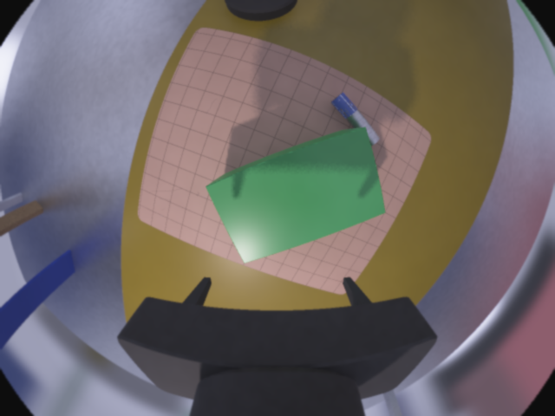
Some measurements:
farther object (point (x=438, y=324) | the battery at (x=354, y=116)):
point (x=438, y=324)
the box at (x=299, y=194) depth (from camera) (meters):
0.16
point-to-point distance the box at (x=299, y=194)–the battery at (x=354, y=116) (meters):
0.11
